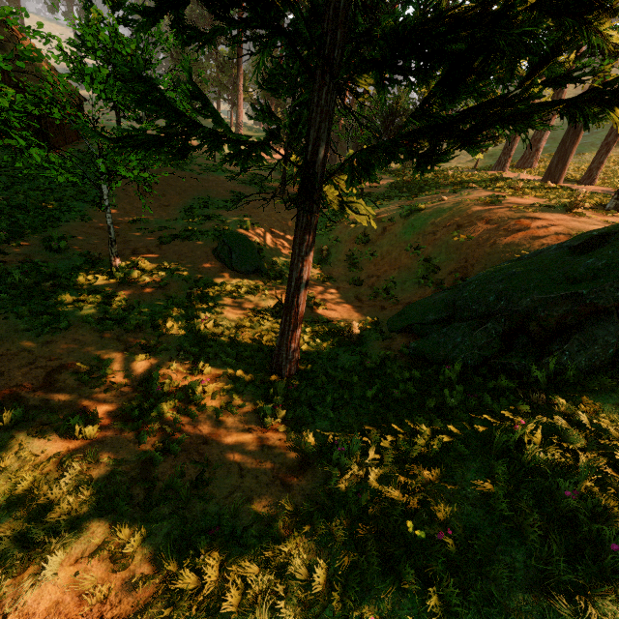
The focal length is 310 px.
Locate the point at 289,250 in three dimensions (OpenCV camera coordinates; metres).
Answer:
(-0.94, -2.78, 14.72)

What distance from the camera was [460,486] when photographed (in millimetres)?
3969

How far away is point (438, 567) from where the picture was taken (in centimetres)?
313

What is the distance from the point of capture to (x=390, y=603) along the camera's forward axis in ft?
9.97

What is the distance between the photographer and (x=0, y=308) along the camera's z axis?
7.26 m

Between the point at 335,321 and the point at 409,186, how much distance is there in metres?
14.2

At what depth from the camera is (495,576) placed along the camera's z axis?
3.02 metres

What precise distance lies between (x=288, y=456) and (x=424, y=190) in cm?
1794

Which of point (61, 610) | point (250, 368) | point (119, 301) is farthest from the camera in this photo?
point (119, 301)

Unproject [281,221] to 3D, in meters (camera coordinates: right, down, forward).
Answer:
(-1.45, -4.65, 16.25)

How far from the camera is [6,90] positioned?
841cm

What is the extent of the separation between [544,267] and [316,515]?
615cm

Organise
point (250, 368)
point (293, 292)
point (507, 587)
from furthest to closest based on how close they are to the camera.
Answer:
point (250, 368) > point (293, 292) > point (507, 587)

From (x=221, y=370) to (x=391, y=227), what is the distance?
960cm

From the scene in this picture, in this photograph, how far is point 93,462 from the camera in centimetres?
462

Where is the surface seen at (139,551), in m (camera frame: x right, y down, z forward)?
(-2.03, 2.89, 3.69)

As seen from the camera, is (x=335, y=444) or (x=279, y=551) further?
(x=335, y=444)

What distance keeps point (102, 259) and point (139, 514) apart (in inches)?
361

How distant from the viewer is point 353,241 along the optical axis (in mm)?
14391

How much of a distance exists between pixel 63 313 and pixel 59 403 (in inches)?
111

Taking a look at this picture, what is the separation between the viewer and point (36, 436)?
15.9 feet

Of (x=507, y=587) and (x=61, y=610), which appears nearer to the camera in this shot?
(x=507, y=587)

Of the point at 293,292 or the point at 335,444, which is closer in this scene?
the point at 335,444
